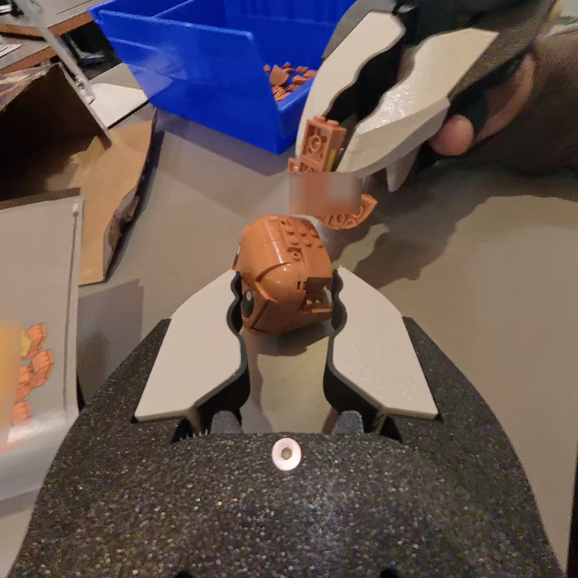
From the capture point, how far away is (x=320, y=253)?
13.1 cm

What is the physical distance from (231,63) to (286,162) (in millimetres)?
93

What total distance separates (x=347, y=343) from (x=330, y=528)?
4.7cm

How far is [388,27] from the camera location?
0.410 feet

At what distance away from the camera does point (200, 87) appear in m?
0.27

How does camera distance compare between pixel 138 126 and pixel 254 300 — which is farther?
pixel 138 126

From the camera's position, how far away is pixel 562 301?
160 millimetres

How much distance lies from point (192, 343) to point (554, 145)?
0.29m

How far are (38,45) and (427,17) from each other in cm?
182.3

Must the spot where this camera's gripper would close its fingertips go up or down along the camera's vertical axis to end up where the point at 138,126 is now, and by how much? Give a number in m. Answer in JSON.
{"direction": "up", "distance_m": 0.213}

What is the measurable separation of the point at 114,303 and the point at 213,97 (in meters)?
0.24

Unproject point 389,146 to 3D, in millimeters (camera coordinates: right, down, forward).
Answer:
(46, -64, 110)

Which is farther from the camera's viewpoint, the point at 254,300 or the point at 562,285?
the point at 562,285

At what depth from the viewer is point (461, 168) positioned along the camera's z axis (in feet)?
0.76

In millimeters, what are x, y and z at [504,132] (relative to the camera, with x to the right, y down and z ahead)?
(168, -121, 189)

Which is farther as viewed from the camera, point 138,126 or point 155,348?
point 138,126

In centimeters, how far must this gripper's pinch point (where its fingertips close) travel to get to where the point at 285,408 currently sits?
8.2

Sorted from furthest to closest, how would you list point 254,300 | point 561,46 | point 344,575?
point 561,46
point 254,300
point 344,575

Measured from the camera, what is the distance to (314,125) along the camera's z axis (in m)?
0.11

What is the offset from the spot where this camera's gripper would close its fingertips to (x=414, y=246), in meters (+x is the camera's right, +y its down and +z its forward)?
(0.101, -0.025, 0.050)

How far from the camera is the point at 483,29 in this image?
111 mm

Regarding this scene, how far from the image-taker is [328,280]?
0.419 ft

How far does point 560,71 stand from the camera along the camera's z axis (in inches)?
6.30

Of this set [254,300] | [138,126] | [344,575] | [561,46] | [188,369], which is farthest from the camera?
[138,126]

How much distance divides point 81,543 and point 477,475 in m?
0.07

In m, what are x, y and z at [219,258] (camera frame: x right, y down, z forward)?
(-0.061, -0.026, 0.212)

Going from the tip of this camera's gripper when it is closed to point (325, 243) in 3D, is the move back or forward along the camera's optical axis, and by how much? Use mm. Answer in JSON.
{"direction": "forward", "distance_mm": 63}
